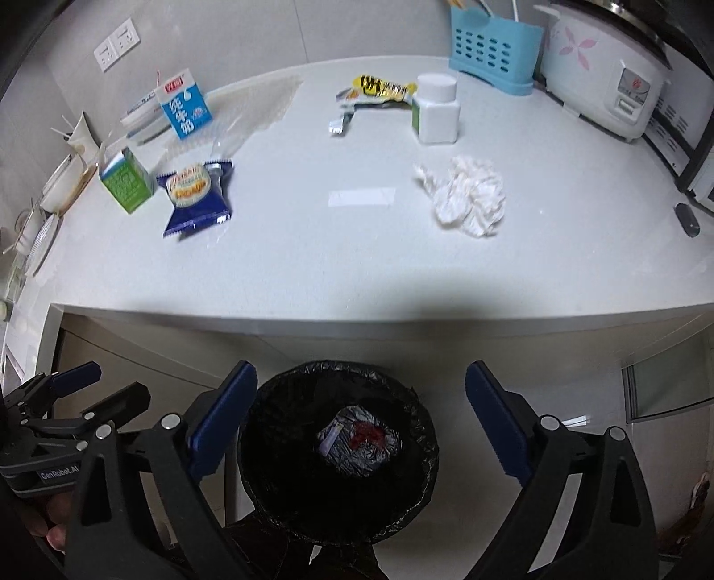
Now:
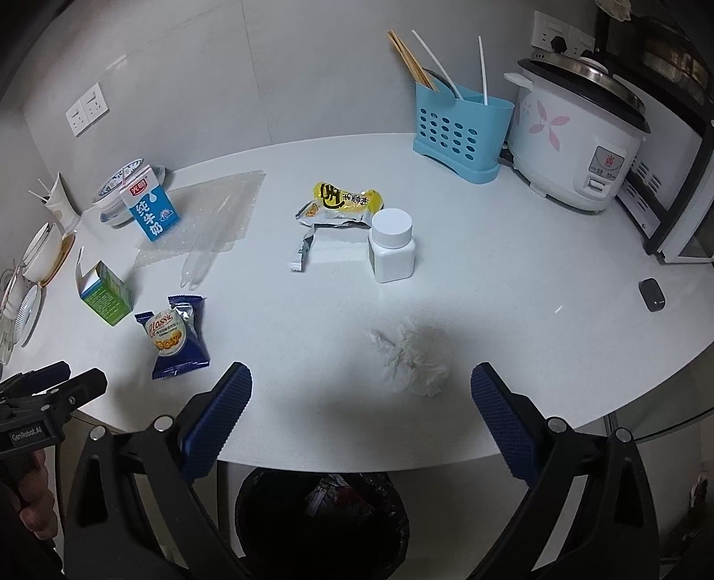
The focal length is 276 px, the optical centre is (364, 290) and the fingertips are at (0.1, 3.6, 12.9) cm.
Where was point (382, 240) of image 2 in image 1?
[428, 94]
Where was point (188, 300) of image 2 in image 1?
[217, 163]
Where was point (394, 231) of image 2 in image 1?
[440, 83]
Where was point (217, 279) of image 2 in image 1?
[249, 151]
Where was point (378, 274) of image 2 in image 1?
[423, 131]
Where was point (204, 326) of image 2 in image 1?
[231, 187]
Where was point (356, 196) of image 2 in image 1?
[396, 86]
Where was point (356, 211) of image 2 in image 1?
[397, 96]
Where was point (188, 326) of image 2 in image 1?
[213, 180]
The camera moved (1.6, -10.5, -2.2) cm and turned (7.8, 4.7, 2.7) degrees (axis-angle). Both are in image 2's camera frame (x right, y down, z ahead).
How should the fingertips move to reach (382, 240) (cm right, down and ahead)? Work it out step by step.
In image 1: (428, 94)
Lens distortion: too large to triangulate
Depth by eye ≈ 24.2 cm
Right of the camera = (x - centre x) × depth / focal length = (382 - 364) × 24.2 / 276 = 1.6 cm
Down from the camera = (y - centre y) × depth / focal length = (240 - 290) × 24.2 / 276 = -4.4 cm
From the fingertips = (right, down, depth) - fingertips = (1.6, -4.4, 24.2) - (0.1, 3.6, 12.9) = (1.5, -8.0, 11.3) cm
Is that point where the fingertips would close? no
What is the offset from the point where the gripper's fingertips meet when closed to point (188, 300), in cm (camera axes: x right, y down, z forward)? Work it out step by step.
In image 1: (217, 163)
Lens distortion: too large to triangulate
Depth by eye ≈ 26.8 cm
Right of the camera ≈ -20.0 cm
Down from the camera ≈ 1.0 cm
From the fingertips = (right, down, depth) - fingertips = (-20.0, 1.0, 26.8) - (0.1, 3.6, 12.9) = (-20.1, -2.6, 13.9) cm
Is that point where the fingertips would close? no
